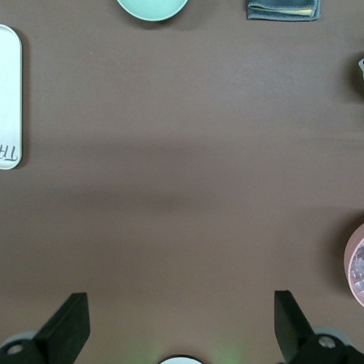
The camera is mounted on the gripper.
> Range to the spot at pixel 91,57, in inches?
23 inches
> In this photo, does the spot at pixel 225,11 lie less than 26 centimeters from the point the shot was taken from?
Nope
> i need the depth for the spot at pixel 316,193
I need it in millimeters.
594 millimeters
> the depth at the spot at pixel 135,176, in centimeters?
63 centimeters
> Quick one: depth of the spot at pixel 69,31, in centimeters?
58 centimeters
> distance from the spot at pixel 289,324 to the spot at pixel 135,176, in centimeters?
53 centimeters
